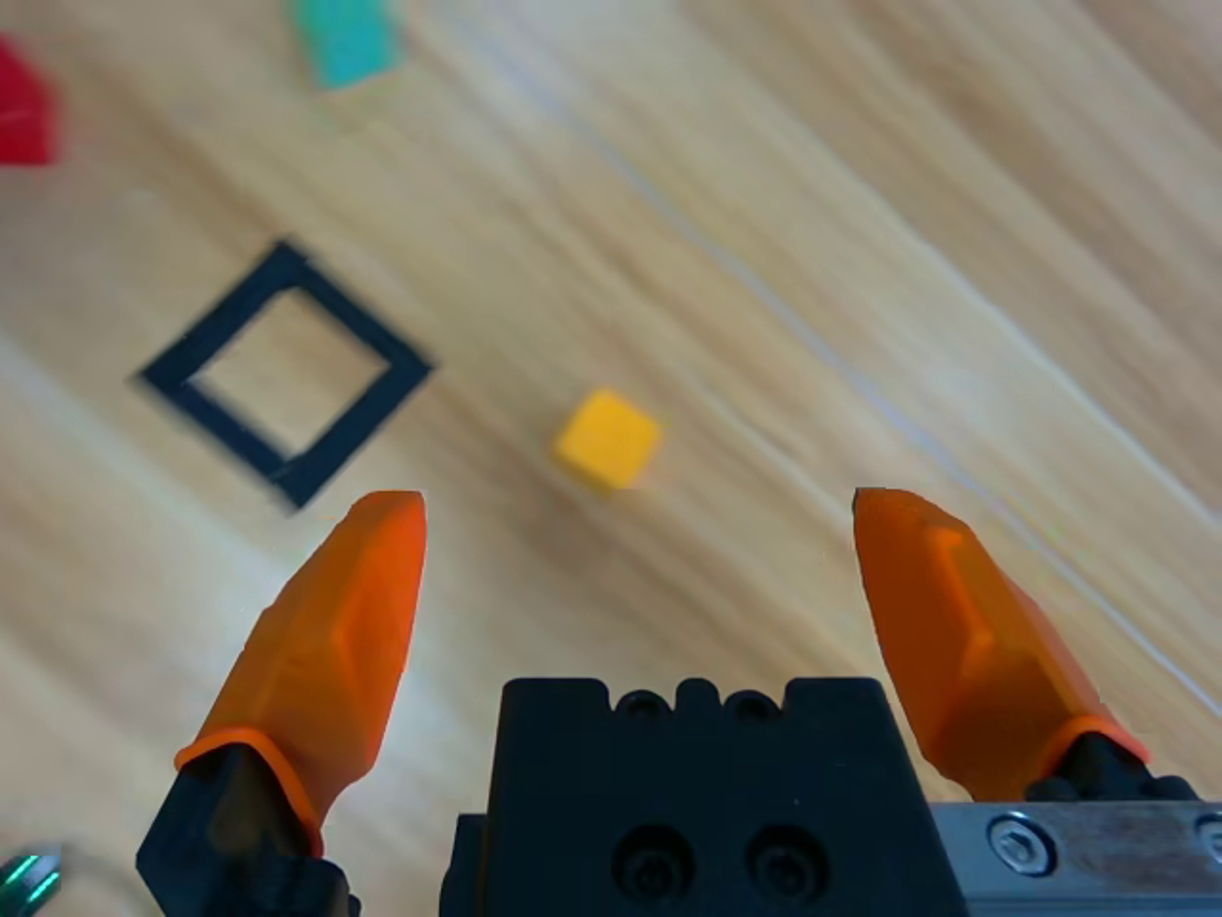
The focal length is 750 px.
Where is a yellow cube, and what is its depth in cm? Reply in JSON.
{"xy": [608, 440], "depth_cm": 36.3}
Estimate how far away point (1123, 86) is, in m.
0.510
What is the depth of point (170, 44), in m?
0.379
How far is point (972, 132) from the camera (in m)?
0.478
